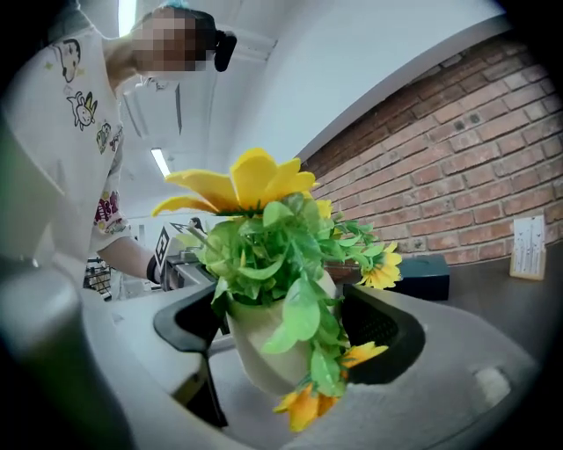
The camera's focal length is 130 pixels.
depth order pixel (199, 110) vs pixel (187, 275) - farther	pixel (199, 110)
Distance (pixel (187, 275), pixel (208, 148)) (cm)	321
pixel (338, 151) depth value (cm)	62
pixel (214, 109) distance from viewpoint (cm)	160
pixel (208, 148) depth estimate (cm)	244
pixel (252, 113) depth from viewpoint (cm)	123
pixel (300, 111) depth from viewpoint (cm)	62
